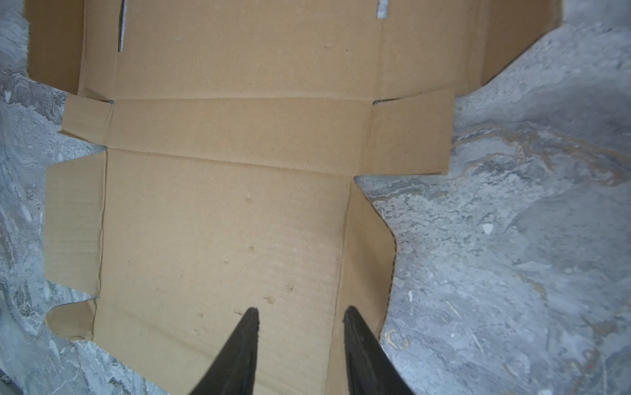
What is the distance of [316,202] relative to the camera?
163 millimetres

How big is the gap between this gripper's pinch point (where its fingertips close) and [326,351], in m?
0.09

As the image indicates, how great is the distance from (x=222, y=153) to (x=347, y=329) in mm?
161

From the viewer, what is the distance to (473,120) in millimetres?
130

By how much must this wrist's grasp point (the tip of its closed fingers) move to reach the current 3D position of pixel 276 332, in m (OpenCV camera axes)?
(-0.017, 0.052, 0.079)

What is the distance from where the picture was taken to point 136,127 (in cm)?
23.4

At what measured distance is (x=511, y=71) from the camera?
0.12 m

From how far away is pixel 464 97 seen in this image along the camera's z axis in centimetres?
13.2

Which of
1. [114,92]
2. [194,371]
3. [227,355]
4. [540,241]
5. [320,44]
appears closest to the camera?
[227,355]

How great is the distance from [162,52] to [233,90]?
9.9 centimetres

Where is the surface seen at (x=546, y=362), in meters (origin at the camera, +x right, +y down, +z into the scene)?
(0.132, 0.085, 0.119)

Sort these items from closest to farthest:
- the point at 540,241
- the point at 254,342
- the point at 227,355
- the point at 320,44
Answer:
the point at 227,355 < the point at 254,342 < the point at 540,241 < the point at 320,44

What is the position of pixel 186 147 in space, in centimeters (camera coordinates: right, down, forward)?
(-10.7, -4.0, 20.9)

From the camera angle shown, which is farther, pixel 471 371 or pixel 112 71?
pixel 112 71

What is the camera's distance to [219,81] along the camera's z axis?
0.643 ft

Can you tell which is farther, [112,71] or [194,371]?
[112,71]

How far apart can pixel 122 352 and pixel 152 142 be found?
216 mm

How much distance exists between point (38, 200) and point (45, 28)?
0.21 metres

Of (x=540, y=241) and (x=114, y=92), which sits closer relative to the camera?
(x=540, y=241)

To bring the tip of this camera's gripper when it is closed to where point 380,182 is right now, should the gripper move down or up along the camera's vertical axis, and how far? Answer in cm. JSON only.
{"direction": "up", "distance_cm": 5.7}

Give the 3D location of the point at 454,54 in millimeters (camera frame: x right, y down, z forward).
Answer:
(94, -79, 134)

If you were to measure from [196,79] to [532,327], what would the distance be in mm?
292

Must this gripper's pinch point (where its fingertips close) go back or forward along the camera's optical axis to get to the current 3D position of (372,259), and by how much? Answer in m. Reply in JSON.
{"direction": "forward", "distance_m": 0.052}

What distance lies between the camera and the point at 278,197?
6.85 inches

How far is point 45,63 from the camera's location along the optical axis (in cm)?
24.1

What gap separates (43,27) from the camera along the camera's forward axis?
235 mm

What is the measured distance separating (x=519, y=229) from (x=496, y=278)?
0.03 meters
